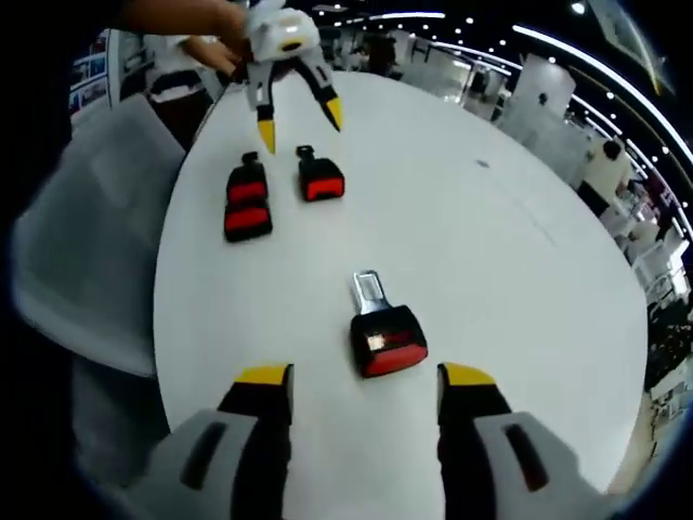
- what depth is the surface at <409, 122> at
(in cm) Digits only.
= 54.0
- Checking: how far is the surface at <278, 268> from my camera right now (cm)? Digits only.
= 21.2
- I'm wondering how far the surface at <403, 423> is from the surface at <434, 310>. (in cm) Digits only.
= 10.7
- Depth estimate for the surface at <434, 310>, please. (in cm) Digits only.
= 20.4
- Tell me how far into the scene the surface at <511, 366> sits, measured from the camera. (in cm) Digits only.
= 17.4
- which is deeper the surface at <403, 423> or the surface at <381, 166>
= surface at <381, 166>
